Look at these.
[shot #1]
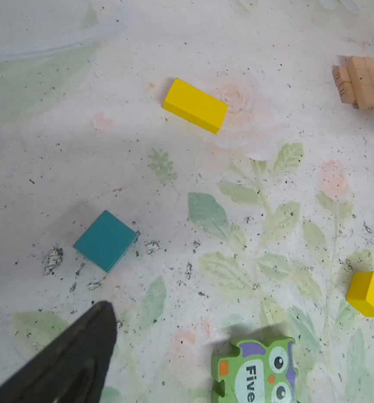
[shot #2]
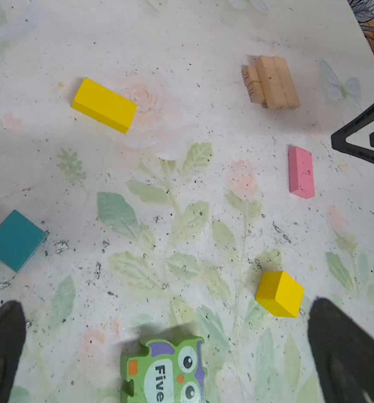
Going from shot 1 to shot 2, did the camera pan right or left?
Right.

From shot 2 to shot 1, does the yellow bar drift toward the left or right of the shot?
Right.

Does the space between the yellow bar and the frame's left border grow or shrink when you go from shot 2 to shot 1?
Grow.

